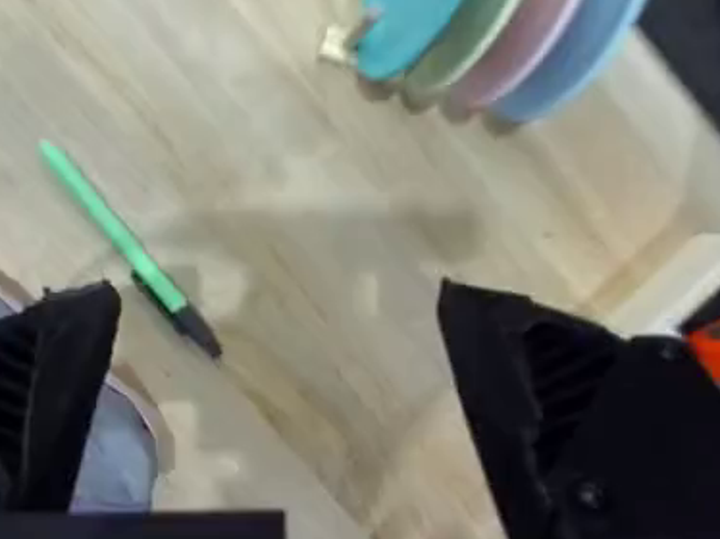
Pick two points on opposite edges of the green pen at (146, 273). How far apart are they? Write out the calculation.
Actual span ≈ 14.4 cm
Opposite edges: (39, 145), (216, 356)
Span in pixels = √((216 - 39)² + (356 - 145)²) = 275 px
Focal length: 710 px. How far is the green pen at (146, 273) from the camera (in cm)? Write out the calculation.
Depth = focal length × actual span / span in pixels = 710 × 14.4 / 275 = 37.2 cm
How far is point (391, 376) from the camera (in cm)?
39.6
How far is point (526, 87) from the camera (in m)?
0.316
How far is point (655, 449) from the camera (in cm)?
12.1
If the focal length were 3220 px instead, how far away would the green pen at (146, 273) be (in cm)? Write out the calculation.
Depth = focal length × actual span / span in pixels = 3220 × 14.4 / 275 = 168.6 cm
